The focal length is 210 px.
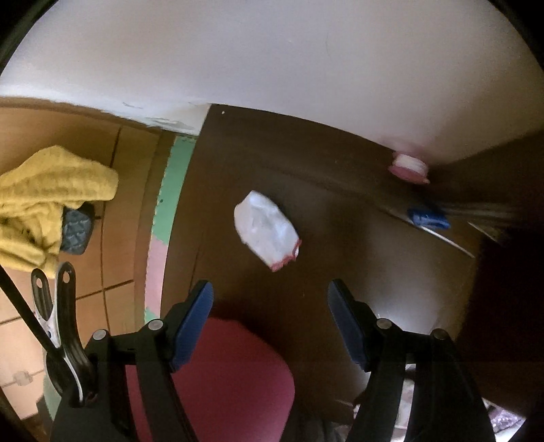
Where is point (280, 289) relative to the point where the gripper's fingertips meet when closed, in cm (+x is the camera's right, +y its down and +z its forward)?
(1.0, 3.9, 11.5)

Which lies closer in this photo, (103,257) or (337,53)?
(337,53)

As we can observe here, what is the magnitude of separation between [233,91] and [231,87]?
0.034 ft

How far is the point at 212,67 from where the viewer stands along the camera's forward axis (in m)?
0.12

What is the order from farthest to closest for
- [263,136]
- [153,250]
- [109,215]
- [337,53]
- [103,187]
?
[153,250]
[109,215]
[103,187]
[263,136]
[337,53]

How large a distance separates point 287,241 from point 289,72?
159 millimetres

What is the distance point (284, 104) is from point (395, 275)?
207mm

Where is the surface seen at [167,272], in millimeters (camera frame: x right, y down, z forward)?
(-172, 76, 312)

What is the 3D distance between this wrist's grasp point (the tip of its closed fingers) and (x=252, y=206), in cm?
10.7

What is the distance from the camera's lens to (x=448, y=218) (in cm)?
16.2

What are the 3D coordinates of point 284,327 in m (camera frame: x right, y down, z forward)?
(0.017, 0.129, 0.247)

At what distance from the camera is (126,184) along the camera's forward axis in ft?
2.50

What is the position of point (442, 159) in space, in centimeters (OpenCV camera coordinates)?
(14.4, -5.6, 12.6)

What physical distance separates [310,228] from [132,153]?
889mm

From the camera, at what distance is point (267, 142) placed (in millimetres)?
235

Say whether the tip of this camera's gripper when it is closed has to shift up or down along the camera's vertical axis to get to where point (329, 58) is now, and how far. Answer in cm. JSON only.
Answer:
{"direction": "up", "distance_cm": 12.4}

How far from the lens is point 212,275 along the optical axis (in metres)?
0.28

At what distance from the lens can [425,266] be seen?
0.18 meters

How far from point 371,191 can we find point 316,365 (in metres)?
0.23

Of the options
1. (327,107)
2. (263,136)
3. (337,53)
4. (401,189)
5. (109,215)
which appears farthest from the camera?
(109,215)

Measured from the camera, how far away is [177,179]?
0.96m

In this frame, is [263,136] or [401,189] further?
[263,136]

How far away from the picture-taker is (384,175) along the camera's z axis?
19.2cm

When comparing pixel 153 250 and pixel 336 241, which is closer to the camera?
pixel 336 241

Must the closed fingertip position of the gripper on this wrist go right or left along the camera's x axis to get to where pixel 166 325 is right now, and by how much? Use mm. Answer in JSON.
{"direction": "left", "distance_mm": 44}

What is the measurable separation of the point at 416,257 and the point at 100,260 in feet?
3.47

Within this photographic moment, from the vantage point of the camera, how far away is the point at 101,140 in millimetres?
561
